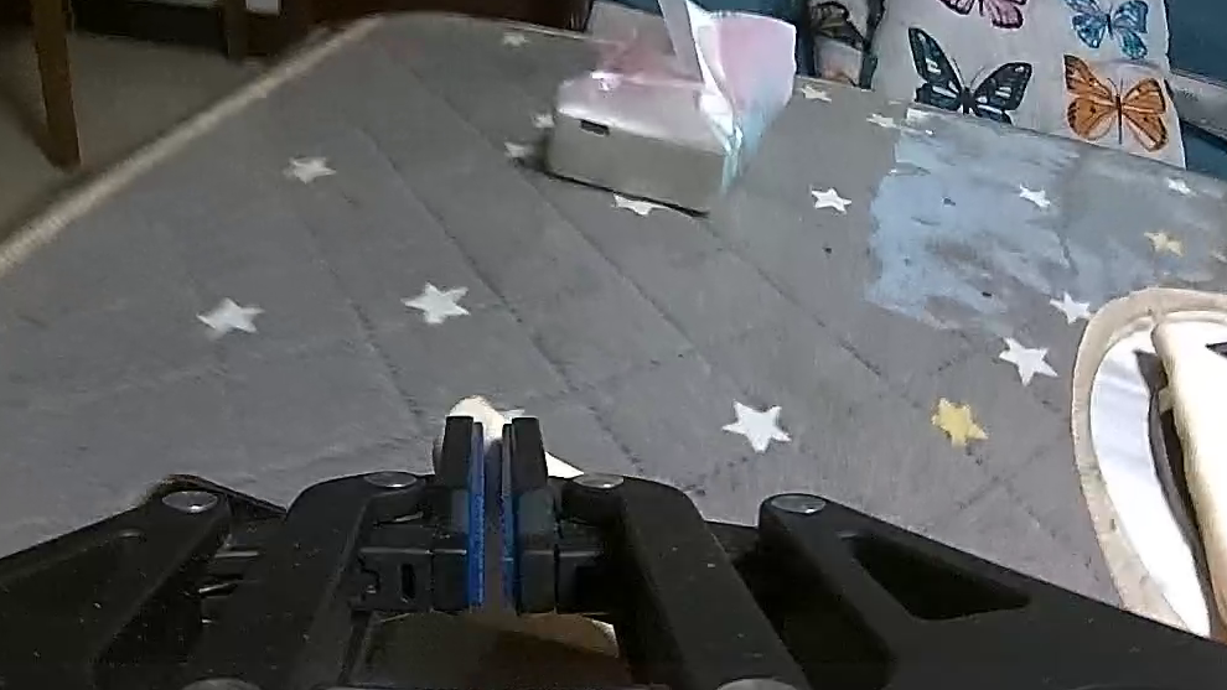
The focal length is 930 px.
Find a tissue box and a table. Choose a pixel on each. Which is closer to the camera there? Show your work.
Tissue box: at (666, 131), depth ≈ 40.4 cm
Table: at (360, 285), depth ≈ 35.1 cm
Compare the depths: 35.1 < 40.4
Closer to the camera: table
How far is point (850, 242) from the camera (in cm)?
40.0
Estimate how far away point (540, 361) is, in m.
0.32
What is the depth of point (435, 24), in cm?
63.6
